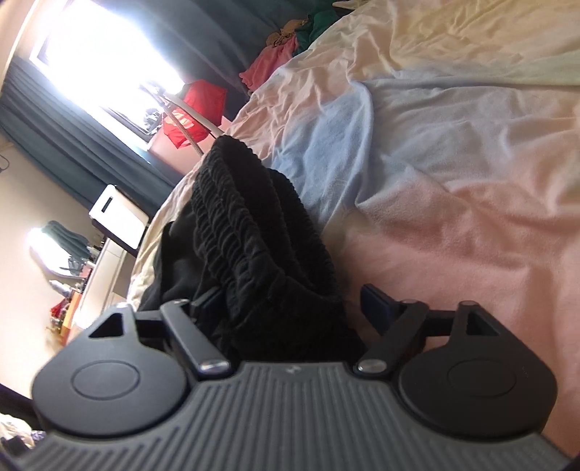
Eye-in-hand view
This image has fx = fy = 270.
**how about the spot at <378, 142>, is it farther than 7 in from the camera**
yep

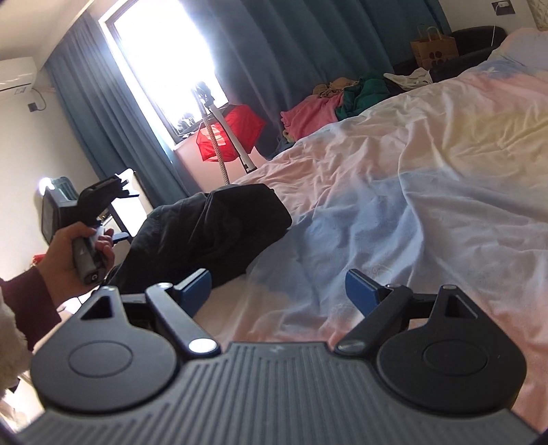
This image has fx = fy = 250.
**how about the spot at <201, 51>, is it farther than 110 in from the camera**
nope

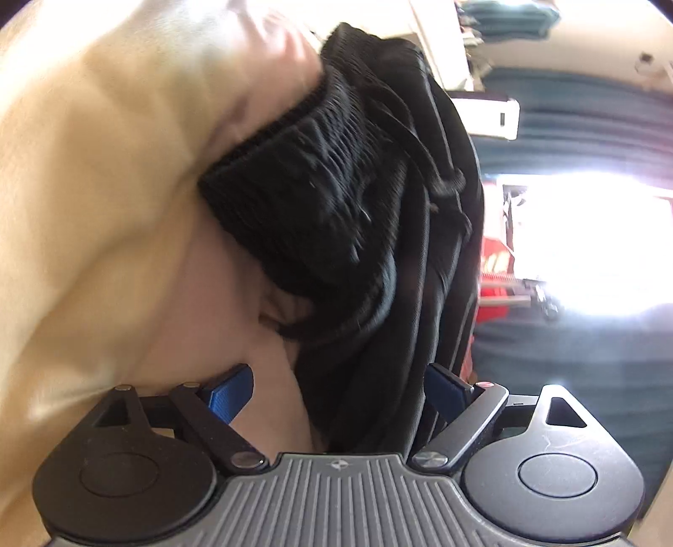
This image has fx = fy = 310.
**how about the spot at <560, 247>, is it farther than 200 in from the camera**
nope

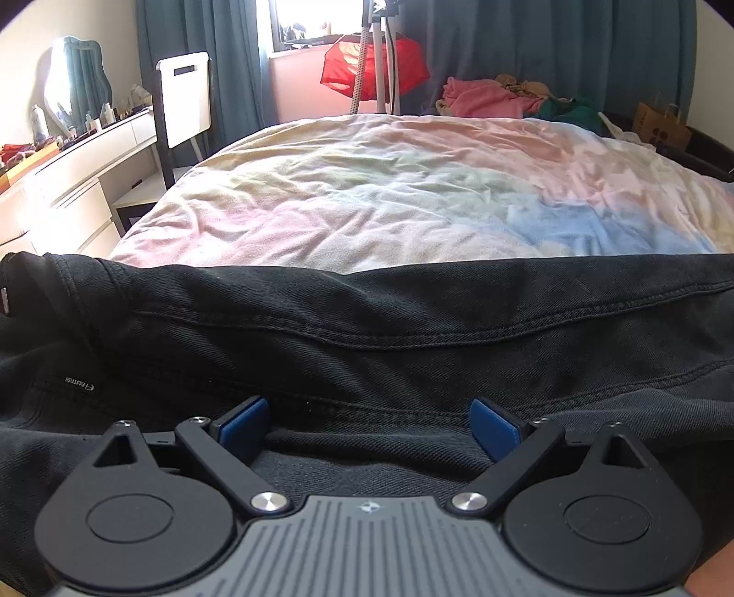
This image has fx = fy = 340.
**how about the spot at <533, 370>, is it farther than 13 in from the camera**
nope

